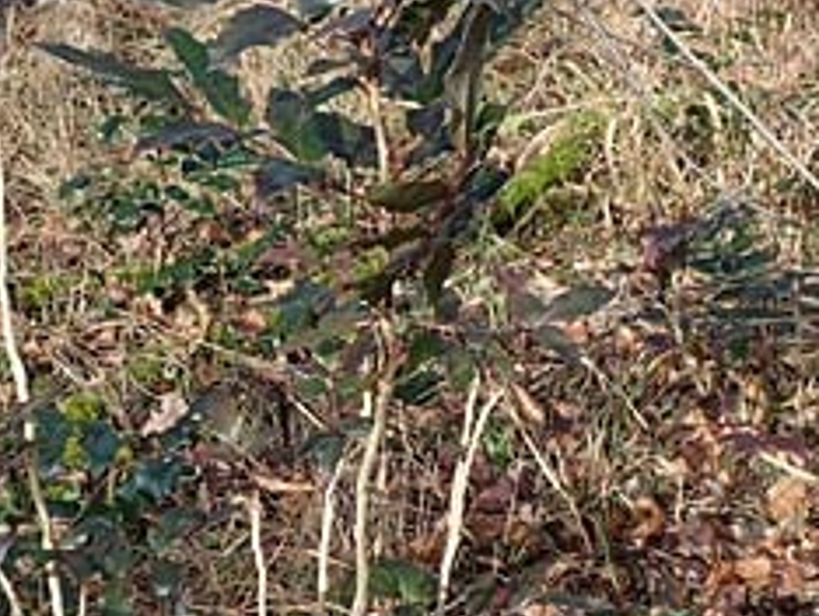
How long is the dark green glossy leaf at (x=120, y=71), as best you can tell? Tell me briefly. The estimate for the length of the dark green glossy leaf at (x=120, y=71) is 2.9 inches.
